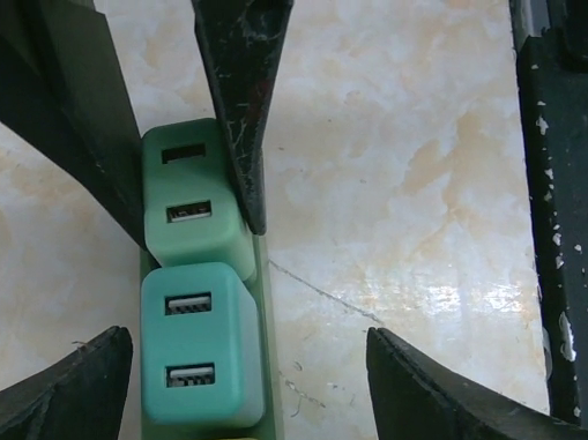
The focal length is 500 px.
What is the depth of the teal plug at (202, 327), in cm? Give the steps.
True size: about 4.0 cm
Opposite edges: (202, 263), (202, 425)
Apparent size = 425 - 263 = 162 px
Distance = focal length * true size / apparent size = 500 * 4.0 / 162 = 12.3 cm
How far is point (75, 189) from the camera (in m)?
0.231
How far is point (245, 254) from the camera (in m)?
0.140
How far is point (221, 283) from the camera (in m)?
0.127
